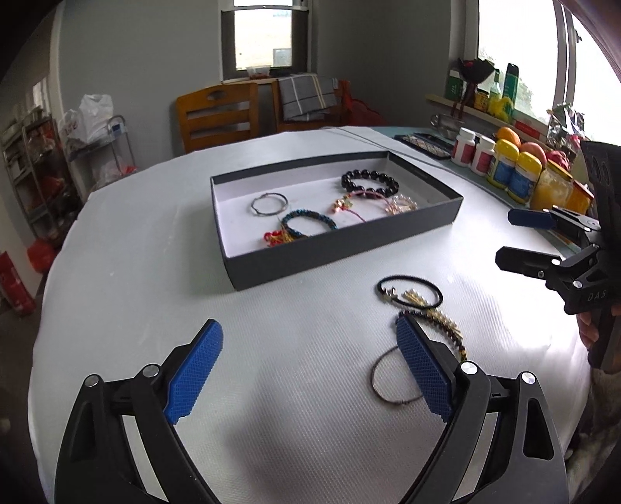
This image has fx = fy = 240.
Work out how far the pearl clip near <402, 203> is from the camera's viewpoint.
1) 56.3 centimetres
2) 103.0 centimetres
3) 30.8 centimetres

3)

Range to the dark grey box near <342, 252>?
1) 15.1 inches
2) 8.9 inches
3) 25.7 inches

2)

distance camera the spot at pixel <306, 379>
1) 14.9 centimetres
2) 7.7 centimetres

1)

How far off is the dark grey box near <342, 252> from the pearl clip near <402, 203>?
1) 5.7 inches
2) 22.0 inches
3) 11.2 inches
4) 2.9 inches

1)

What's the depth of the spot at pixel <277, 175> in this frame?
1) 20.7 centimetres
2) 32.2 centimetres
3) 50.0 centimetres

2)

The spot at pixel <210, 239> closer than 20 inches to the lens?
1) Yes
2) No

1)

